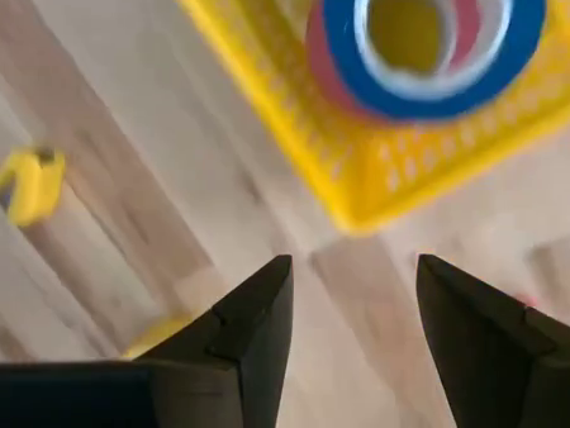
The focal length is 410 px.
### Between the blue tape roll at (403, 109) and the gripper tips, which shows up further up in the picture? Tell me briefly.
The blue tape roll at (403, 109) is further up in the picture.

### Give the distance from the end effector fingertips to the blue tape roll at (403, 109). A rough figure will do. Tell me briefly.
Looks like 2 in.

